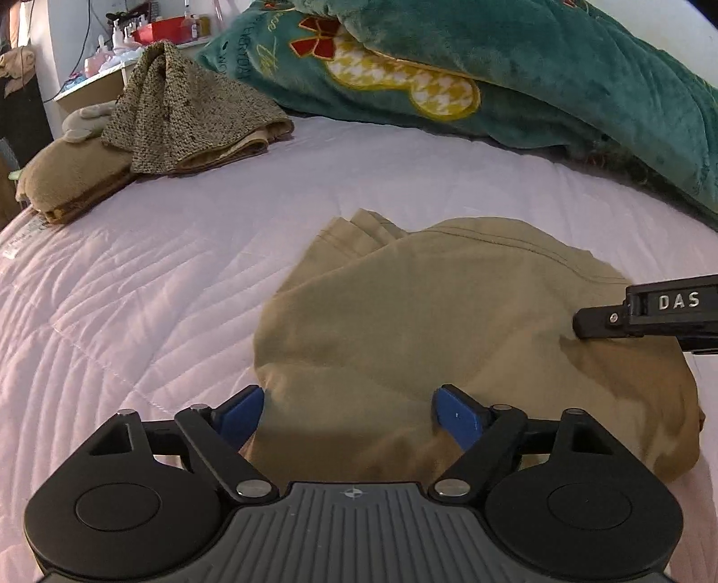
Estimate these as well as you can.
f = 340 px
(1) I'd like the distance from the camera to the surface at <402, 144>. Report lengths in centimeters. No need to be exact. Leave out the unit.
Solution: 38
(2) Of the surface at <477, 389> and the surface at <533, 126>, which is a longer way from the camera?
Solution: surface at <533, 126>
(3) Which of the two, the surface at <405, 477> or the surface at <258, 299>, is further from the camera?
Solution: surface at <258, 299>
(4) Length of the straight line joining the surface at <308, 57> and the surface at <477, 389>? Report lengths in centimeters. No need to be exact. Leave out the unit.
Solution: 49
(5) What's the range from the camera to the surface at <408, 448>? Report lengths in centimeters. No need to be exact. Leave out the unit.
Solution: 12
